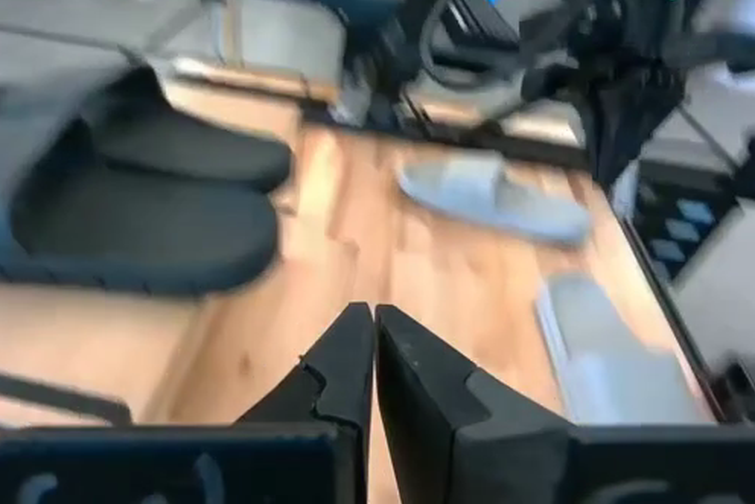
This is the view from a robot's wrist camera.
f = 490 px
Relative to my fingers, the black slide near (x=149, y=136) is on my left.
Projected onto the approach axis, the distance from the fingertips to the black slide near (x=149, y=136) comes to 300 mm.
